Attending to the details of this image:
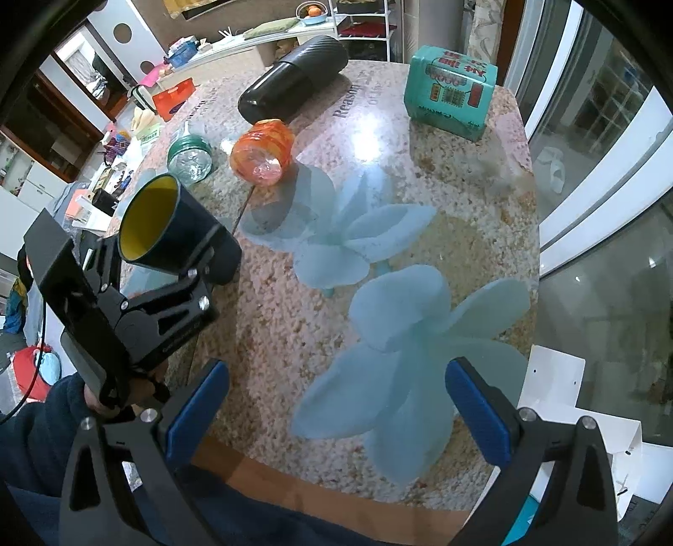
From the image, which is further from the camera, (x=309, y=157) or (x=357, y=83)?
(x=357, y=83)

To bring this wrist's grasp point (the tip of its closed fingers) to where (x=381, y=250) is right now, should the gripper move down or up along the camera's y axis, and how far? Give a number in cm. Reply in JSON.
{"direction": "up", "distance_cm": 6.8}

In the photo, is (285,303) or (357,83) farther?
(357,83)

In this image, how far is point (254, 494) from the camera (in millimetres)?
191

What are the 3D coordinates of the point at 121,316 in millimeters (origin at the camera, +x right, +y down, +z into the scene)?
(-153, 21, 133)

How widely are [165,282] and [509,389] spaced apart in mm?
390

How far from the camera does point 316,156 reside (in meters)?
0.272

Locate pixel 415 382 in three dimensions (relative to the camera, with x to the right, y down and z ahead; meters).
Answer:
(0.065, 0.082, 0.201)

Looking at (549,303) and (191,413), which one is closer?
(191,413)

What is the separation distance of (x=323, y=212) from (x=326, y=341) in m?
0.126

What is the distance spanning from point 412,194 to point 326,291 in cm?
13.1

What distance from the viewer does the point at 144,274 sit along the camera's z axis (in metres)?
0.277

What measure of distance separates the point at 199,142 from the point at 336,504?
42.9cm

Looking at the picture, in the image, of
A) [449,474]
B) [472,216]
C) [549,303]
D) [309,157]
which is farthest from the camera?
[549,303]

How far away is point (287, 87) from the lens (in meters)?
0.250

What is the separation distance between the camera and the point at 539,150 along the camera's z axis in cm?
76.9

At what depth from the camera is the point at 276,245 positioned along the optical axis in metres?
0.251

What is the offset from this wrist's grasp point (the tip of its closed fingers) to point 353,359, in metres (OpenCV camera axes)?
(0.011, 0.027, 0.085)

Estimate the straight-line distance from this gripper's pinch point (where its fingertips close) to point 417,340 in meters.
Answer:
0.104

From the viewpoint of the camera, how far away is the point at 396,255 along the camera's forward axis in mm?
230

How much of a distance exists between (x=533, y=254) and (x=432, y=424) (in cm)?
19.3

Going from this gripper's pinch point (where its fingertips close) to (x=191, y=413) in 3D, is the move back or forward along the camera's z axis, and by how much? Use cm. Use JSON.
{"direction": "back", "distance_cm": 5.8}

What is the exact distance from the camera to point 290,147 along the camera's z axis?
240mm

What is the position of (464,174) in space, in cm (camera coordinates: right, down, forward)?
(13.8, -12.1, 24.0)

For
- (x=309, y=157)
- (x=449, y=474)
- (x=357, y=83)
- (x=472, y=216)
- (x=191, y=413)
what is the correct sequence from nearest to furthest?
(x=191, y=413) < (x=449, y=474) < (x=472, y=216) < (x=309, y=157) < (x=357, y=83)

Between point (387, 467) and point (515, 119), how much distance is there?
18.17 inches

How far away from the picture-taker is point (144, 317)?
13.6cm
